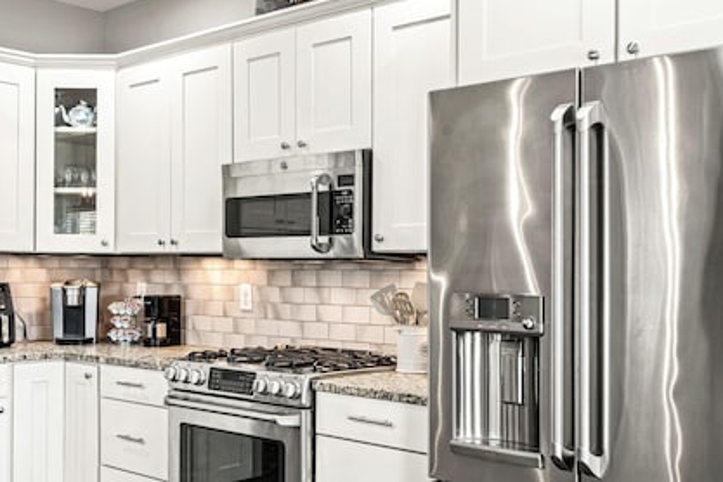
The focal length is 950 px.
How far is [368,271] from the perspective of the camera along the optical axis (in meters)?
4.07

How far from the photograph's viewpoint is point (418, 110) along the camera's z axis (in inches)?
138

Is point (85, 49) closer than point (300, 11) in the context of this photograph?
No

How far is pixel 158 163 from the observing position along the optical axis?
4.52 m

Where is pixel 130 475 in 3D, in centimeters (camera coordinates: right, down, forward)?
(-101, 103, 410)

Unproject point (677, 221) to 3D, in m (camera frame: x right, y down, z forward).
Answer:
(0.74, -0.05, 2.32)

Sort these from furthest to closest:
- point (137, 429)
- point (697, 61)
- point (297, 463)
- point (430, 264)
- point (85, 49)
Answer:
1. point (85, 49)
2. point (137, 429)
3. point (297, 463)
4. point (430, 264)
5. point (697, 61)

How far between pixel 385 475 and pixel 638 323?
3.71 feet

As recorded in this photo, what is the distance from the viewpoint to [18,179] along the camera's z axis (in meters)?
4.58

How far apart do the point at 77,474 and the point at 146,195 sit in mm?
1366

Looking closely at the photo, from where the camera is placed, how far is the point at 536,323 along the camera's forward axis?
253 cm

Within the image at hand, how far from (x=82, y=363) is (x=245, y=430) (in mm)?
1190

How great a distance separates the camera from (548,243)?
2537 millimetres

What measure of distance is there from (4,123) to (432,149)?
8.57 feet

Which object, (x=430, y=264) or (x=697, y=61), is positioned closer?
(x=697, y=61)

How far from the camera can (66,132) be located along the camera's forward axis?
15.5ft

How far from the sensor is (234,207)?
411 cm

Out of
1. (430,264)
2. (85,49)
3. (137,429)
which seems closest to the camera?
(430,264)

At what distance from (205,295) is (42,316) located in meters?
0.95

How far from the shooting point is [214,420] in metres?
3.65

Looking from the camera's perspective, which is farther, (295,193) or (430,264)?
(295,193)

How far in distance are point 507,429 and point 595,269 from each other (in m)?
0.52

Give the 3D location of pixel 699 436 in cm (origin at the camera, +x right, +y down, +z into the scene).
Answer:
(79, 46, 228)
